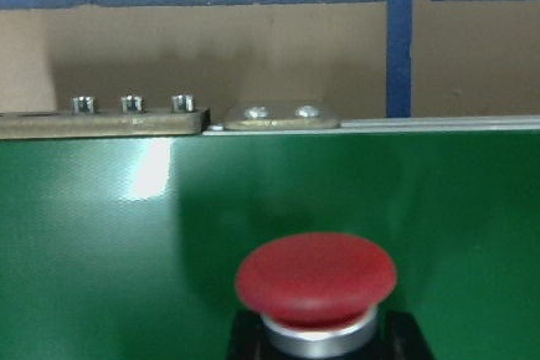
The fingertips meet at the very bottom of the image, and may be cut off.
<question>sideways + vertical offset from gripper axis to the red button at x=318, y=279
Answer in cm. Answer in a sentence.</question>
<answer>The in-plane displacement between the gripper axis and the red button at x=318, y=279 amounts to 0.5 centimetres left and 2.4 centimetres up.</answer>
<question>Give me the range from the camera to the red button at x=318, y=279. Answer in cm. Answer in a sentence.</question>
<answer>The z-distance from the camera to the red button at x=318, y=279 is 14.4 centimetres.</answer>
